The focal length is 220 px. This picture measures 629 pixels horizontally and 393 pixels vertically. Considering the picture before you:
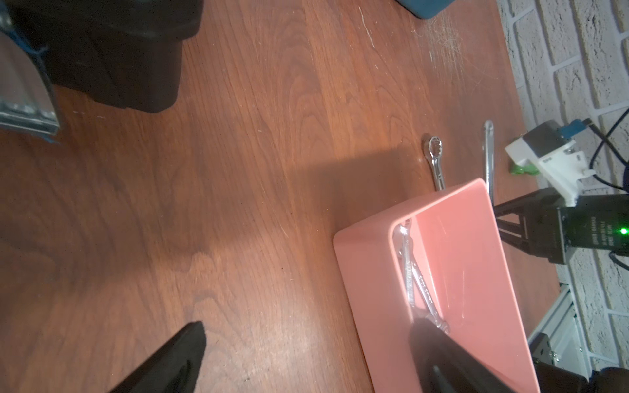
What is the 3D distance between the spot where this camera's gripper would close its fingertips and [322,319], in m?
0.131

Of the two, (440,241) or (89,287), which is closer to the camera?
(89,287)

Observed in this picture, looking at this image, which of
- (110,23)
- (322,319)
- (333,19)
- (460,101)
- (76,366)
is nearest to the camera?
(110,23)

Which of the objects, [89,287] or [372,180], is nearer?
[89,287]

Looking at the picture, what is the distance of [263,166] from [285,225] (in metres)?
0.054

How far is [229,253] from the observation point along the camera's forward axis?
178 millimetres

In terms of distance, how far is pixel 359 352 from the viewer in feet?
0.749

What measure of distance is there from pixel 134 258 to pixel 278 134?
14.5 centimetres

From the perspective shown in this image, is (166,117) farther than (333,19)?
No

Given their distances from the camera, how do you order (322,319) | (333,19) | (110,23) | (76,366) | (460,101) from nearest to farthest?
1. (110,23)
2. (76,366)
3. (322,319)
4. (333,19)
5. (460,101)

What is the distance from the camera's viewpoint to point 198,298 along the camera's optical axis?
164 millimetres

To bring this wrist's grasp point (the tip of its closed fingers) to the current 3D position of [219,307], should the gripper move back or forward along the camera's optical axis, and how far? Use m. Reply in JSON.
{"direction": "forward", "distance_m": 0.075}

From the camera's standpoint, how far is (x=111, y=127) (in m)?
0.150

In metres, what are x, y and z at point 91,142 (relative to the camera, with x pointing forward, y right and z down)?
(0.144, -0.145, -0.034)

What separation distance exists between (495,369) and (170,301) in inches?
13.81

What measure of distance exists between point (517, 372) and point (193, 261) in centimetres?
34.8

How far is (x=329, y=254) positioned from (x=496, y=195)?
393 mm

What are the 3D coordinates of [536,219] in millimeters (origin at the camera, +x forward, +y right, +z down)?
(286, 295, 26)

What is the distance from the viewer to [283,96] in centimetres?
21.9

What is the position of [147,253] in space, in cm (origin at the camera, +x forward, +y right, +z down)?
(15.3, -11.3, 3.6)

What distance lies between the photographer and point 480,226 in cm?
23.6

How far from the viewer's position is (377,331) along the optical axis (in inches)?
7.77

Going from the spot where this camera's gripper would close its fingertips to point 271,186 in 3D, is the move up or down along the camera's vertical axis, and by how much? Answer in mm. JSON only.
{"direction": "up", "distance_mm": 61}

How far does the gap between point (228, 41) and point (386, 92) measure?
201mm

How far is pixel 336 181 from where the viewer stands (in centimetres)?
23.9

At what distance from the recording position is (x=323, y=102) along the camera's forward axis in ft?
0.793

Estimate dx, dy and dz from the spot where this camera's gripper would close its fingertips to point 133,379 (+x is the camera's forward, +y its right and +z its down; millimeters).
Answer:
(-35, -50, -4)
